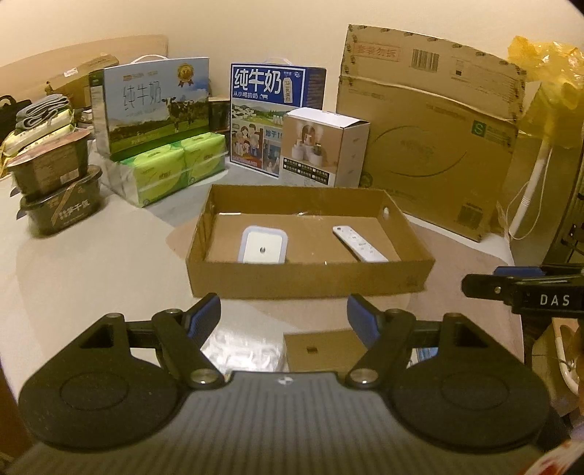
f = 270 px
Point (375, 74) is 0.276 meters above the table.
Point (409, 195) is 0.042 meters above the table.
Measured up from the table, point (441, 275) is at 0.000 meters.
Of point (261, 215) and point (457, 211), point (261, 215) is lower.
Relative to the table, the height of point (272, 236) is 0.052 meters.
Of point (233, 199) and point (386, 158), point (233, 199) is lower.
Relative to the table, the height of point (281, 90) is 0.211 meters.
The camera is 0.272 meters above the table.
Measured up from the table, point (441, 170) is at 0.121 meters.
